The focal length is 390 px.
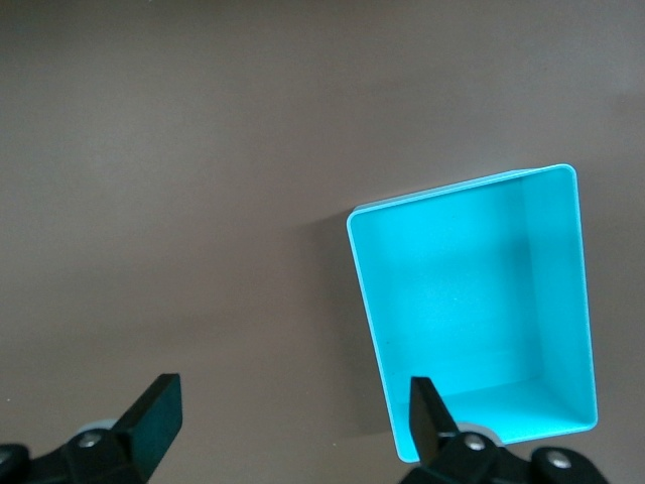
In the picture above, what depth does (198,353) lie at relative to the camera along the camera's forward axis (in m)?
0.560

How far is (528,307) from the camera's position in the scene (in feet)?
1.744

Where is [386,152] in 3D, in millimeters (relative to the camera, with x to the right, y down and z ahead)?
(77, -114, 490)

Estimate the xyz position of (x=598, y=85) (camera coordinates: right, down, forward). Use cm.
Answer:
(33.0, -19.1, 46.6)

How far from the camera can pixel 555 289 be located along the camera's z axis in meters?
0.477

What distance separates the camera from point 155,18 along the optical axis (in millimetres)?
460

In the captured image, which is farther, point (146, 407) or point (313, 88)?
point (313, 88)

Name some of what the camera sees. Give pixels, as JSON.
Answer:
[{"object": "bin", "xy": [367, 303]}]

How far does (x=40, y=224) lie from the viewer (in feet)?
1.709

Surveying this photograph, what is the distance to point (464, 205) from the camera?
0.502 meters

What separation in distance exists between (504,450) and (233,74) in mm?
479

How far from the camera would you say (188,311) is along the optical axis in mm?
545

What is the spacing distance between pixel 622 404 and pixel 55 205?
0.843m

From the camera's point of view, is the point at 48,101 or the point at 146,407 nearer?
the point at 146,407

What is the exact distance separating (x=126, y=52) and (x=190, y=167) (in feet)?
0.506

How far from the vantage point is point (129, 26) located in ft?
1.519

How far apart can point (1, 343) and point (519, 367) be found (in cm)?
74.9
